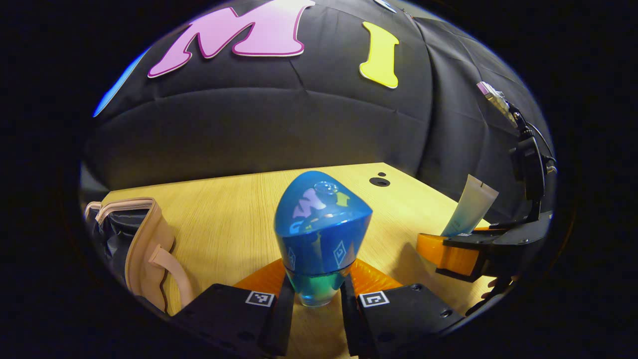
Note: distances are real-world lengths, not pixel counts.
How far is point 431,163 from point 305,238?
67.0cm

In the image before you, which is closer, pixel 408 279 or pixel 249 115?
pixel 408 279

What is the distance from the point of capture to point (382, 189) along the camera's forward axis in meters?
0.341

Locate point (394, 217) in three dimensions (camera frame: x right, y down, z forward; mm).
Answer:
(131, 69, 248)

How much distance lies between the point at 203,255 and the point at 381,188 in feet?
1.205

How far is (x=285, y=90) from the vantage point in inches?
10.68

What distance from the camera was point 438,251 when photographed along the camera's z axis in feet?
0.383

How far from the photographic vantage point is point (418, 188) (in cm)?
35.2

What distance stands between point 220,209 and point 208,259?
12.0cm

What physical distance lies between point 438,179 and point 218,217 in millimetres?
716

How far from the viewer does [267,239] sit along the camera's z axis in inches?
7.94

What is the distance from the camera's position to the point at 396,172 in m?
0.442

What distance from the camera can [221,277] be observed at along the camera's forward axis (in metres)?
0.131

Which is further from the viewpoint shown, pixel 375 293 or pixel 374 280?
pixel 374 280

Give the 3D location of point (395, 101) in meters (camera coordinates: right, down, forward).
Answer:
(0.228, -0.272, 0.375)

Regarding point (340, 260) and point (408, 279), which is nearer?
point (340, 260)

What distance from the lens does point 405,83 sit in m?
0.350
